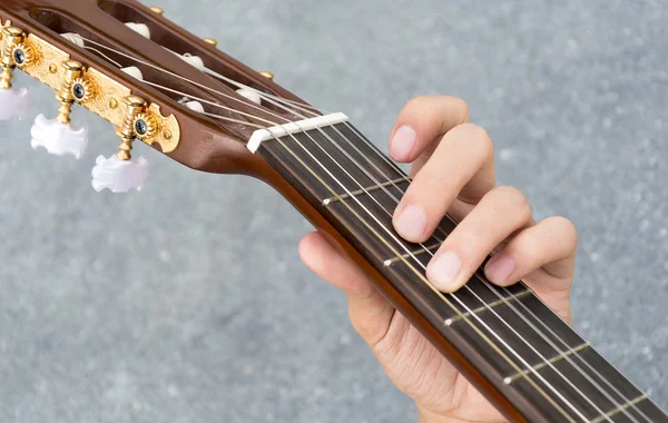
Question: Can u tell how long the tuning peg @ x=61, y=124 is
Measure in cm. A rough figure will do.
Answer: 4 cm

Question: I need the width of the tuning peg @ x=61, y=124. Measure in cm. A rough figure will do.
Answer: 2 cm

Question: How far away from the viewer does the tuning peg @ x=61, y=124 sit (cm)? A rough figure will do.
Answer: 60 cm

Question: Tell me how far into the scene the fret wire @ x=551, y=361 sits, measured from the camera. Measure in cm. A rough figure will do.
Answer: 56 cm

